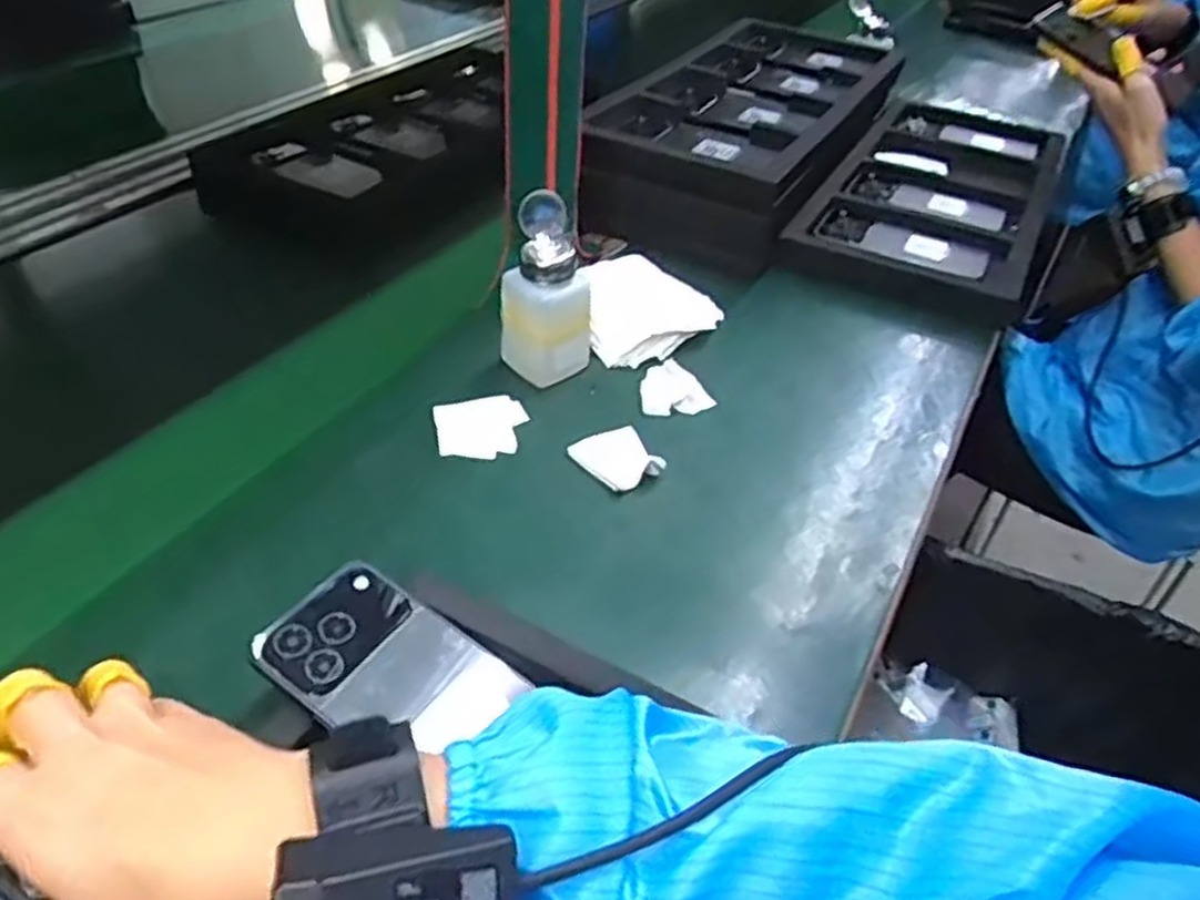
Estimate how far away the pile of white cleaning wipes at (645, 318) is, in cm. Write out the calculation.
Opposite edges: (589, 312), (723, 313)
Actual size ≈ 11.4 cm
Apparent size = √((723 - 589)² + (313 - 312)²) = 134 px
Focal length ≈ 860 px
Distance = focal length × actual size / apparent size = 860 × 11.4 / 134 = 73.2 cm
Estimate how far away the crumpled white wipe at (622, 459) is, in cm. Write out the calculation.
Opposite edges: (567, 448), (666, 465)
Actual size ≈ 6.9 cm
Apparent size = √((666 - 567)² + (465 - 448)²) = 100 px
Distance = focal length × actual size / apparent size = 860 × 6.9 / 100 = 59.3 cm
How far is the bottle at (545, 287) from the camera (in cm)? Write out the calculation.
Opposite edges: (543, 187), (542, 389)
Actual size ≈ 14.8 cm
Apparent size = √((543 - 542)² + (389 - 187)²) = 202 px
Distance = focal length × actual size / apparent size = 860 × 14.8 / 202 = 63.0 cm
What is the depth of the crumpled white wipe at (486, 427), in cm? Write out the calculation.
Opposite edges: (432, 419), (529, 419)
Actual size ≈ 6.9 cm
Apparent size = 529 - 432 = 97 px
Distance = focal length × actual size / apparent size = 860 × 6.9 / 97 = 61.2 cm
